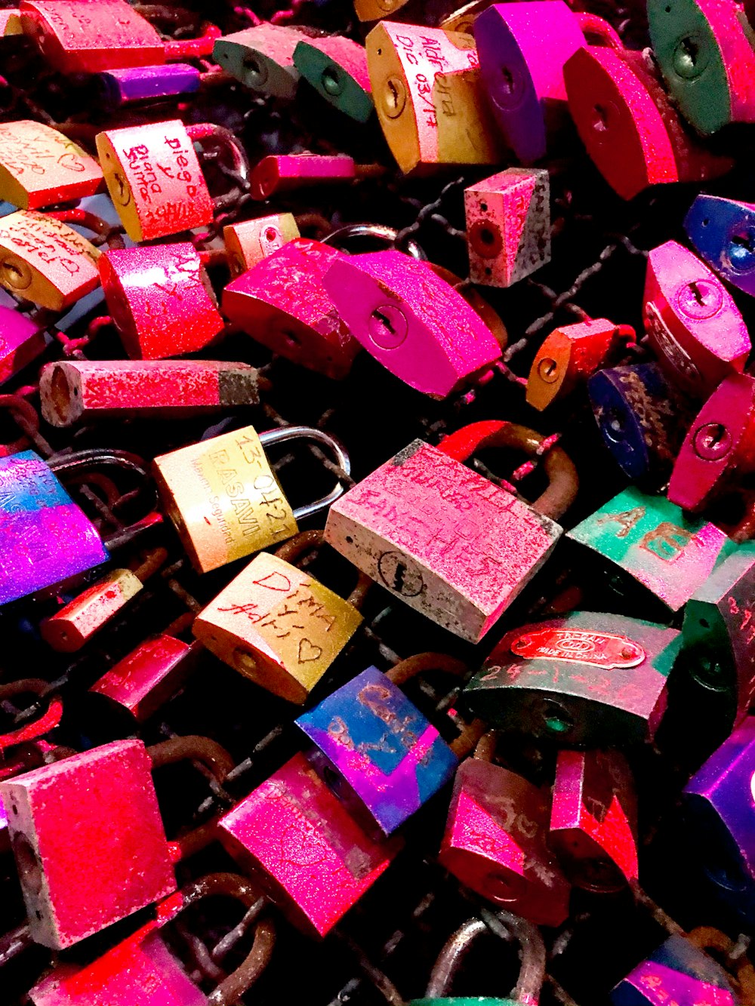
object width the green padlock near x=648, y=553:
4.2 cm.
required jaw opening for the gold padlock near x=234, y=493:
3.4 cm.
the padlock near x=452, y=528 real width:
6.3 cm.
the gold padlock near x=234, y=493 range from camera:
34.7 cm.
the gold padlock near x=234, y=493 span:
5.3 cm.
